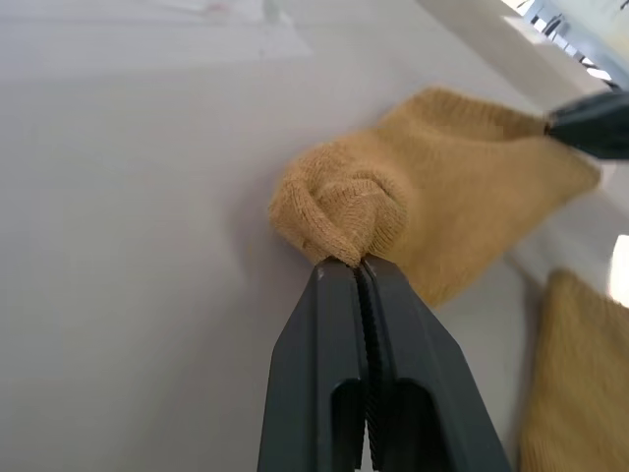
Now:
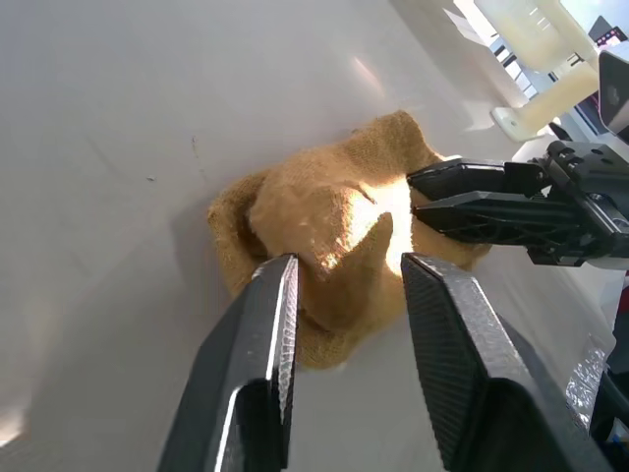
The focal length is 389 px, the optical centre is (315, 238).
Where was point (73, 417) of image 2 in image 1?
out of view
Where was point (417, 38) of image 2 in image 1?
[501, 74]
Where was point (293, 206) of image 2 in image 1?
moved
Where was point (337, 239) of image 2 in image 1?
moved
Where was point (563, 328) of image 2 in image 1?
out of view
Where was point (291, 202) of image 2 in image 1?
moved
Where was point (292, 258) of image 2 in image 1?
moved
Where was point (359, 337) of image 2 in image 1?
moved
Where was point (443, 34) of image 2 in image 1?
[514, 50]
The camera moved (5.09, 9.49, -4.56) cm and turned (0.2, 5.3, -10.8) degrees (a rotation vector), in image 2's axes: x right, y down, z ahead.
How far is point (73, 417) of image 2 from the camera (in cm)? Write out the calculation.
In image 1: out of view, so can't triangulate
Estimated depth ≈ 8.3 cm
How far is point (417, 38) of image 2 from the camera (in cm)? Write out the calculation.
In image 1: (501, 74)
Lens distortion: small
Corrected for the turn = (501, 74) rotated by (-0.2, -5.3, 10.8) degrees = (484, 115)
Shift in y = 115 - 38 = 77 px
Pixels from centre = 115 - 238 = -123 px
Depth = (focal length * move down - pixels from centre * move ahead) / shift = (389 * 9.49 - (-123) * (-4.56)) / 77 = (3691.61 - 560.88) / 77 = 3130.73 / 77 = 40.7 cm
